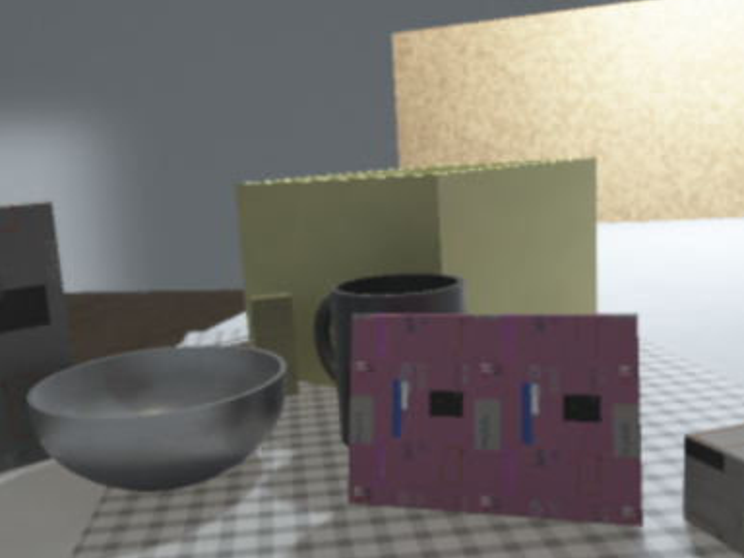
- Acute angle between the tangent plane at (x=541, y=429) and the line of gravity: 18°
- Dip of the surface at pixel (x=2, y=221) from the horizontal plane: 90°
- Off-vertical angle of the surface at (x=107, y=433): 3°
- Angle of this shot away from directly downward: 81°
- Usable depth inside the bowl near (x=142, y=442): 1.7 inches
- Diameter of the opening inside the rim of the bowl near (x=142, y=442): 4.6 inches
